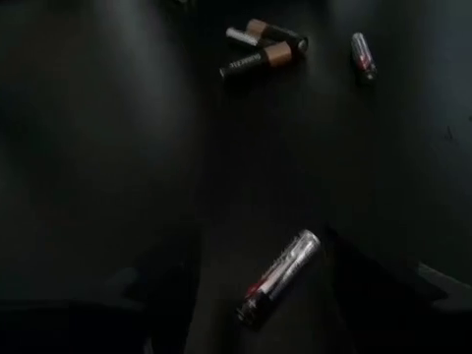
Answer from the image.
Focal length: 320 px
Tell me if the tool tip is pointed at the copper-topped battery seen at <260, 29> with no more than 0.03 m of miss. Answer yes or no. -> No.
Give the vertical distance between the gripper's pointing direction and the dark battery seen at <264, 293> in the hand-mounted camera view. In m, please. Roughly is fine. Number only. Positive means down. -> +0.03
How far forward must the end effector still travel before its fingertips draw level with the dark battery seen at <264, 293> (m)? Roughly is fine. Number only. -> 0.01
How much reach is still needed along the approach axis to get level with the copper-topped battery seen at <260, 29> (m)? Roughly is fine. Number only. -> 0.16
